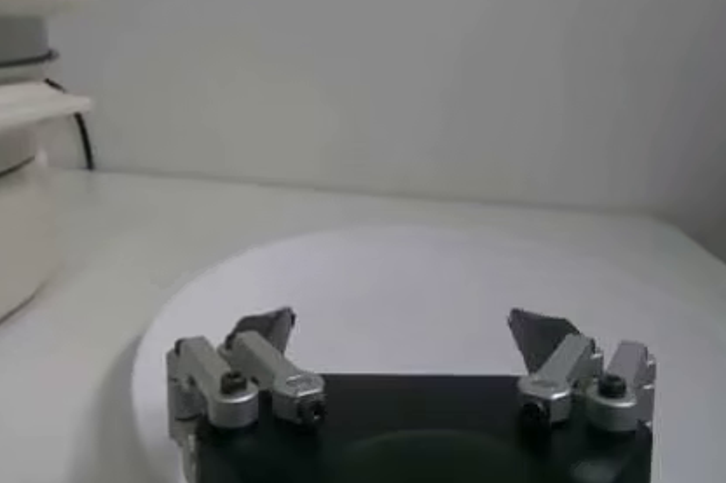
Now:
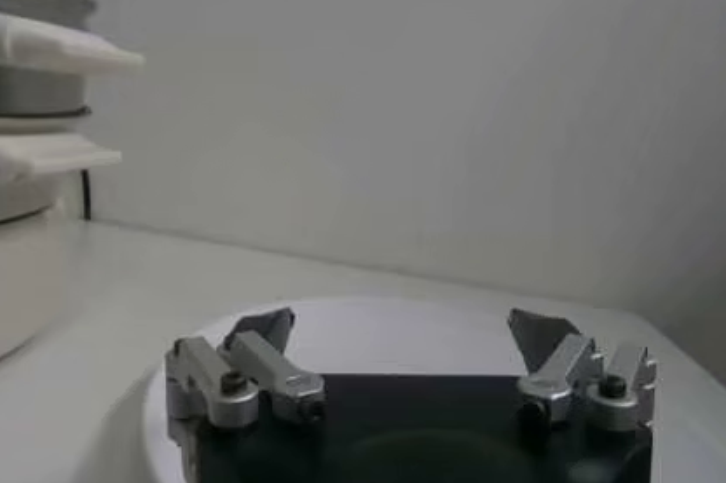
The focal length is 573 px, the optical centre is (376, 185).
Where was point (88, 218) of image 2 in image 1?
[86, 165]
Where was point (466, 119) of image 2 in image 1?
[470, 30]
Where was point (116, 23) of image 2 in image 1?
out of view
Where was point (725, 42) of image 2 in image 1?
out of view
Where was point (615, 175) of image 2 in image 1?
[633, 79]
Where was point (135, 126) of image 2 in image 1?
[122, 67]
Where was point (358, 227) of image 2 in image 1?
[364, 154]
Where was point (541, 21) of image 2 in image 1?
out of view
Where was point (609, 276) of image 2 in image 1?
[630, 186]
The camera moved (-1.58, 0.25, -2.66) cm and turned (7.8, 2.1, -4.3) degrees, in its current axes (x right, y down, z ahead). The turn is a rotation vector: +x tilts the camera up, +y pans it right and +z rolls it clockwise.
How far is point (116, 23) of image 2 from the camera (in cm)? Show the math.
In image 1: out of view, so can't triangulate
Depth ≈ 60.8 cm
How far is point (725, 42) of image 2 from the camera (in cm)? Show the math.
In image 1: out of view, so can't triangulate
Depth ≈ 58.1 cm
